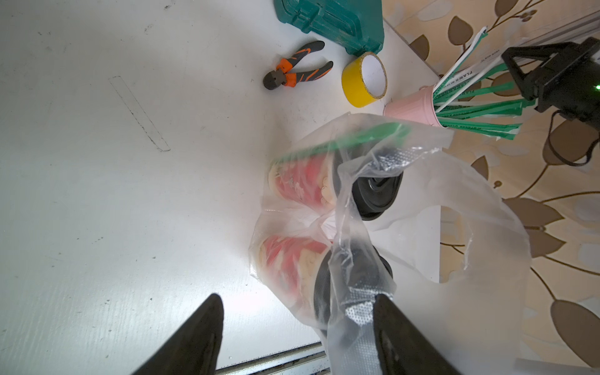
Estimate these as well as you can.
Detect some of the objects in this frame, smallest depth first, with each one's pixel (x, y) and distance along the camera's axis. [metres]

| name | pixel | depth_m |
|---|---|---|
| paper coffee cup | [297, 267] | 0.203 |
| paper coffee cup | [312, 181] | 0.218 |
| orange black pliers | [273, 79] | 0.334 |
| teal plastic box | [356, 25] | 0.402 |
| green paper stick | [463, 124] | 0.426 |
| yellow tape roll | [364, 80] | 0.442 |
| pink cup | [418, 107] | 0.445 |

